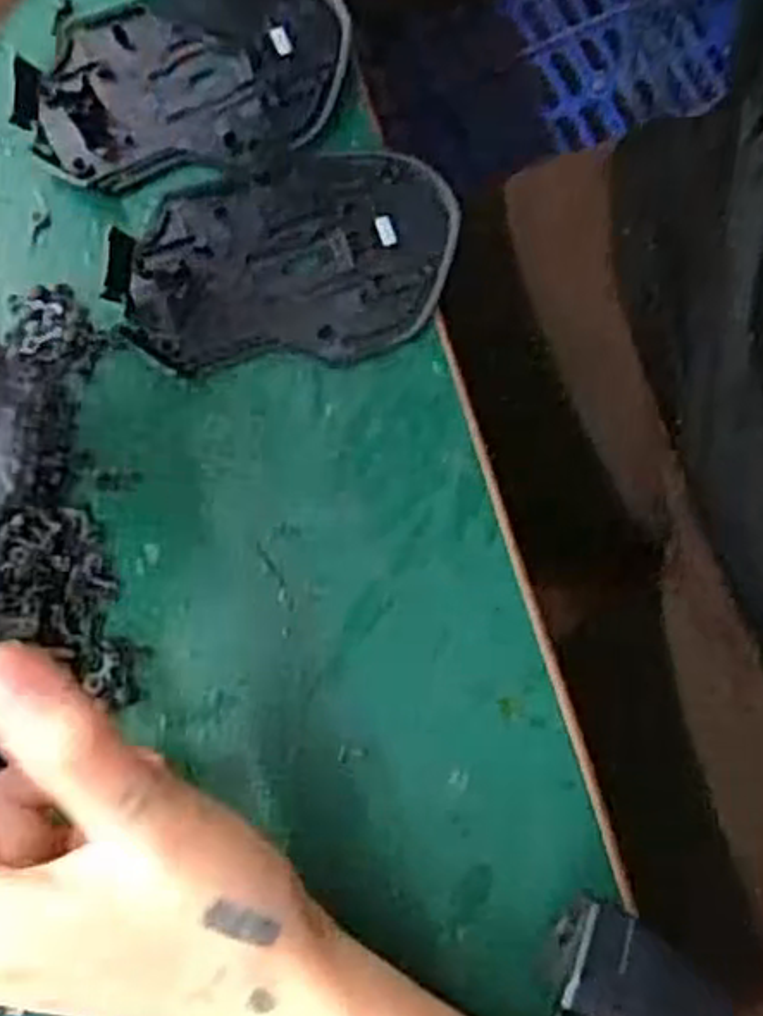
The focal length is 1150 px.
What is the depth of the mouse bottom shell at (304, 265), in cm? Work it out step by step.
Edges: (108, 276), (457, 248)
Actual span ≈ 11.7 cm
Apparent span = √((457 − 108)² + (276 − 248)²) = 350 px
Depth = focal length × actual span / apparent span = 1150 × 11.7 / 350 = 38.4 cm
